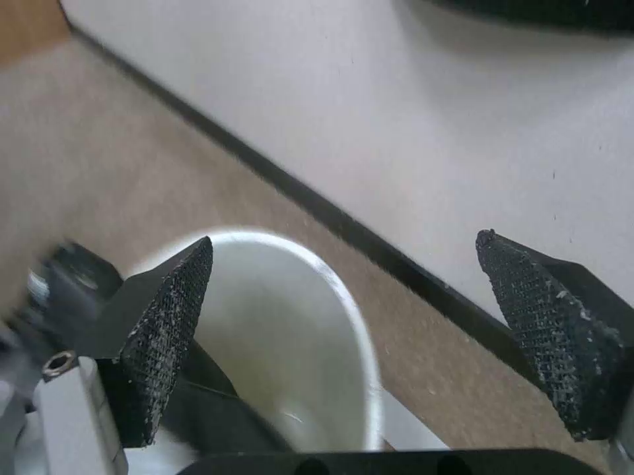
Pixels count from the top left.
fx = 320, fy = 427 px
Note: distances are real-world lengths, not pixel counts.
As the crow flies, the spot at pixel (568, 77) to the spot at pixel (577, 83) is 0.3 inches.
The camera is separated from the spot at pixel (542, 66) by 12.4 inches.
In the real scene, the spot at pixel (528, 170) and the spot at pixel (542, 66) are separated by 3.6 inches, point to point.
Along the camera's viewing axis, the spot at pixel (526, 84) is 13.1 inches out.
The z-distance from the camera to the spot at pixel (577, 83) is 11.9 inches.
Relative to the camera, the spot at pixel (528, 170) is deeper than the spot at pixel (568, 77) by 2.6 inches.
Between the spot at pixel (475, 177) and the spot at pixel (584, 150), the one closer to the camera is the spot at pixel (584, 150).
